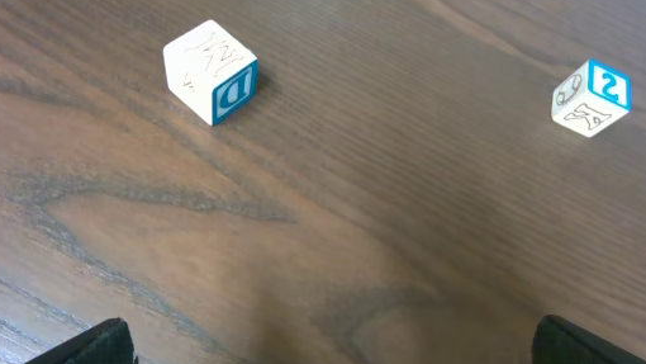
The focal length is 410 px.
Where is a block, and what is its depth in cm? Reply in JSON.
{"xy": [590, 104], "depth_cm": 24.2}
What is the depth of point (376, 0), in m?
0.269
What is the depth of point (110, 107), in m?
0.193
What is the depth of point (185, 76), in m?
0.182
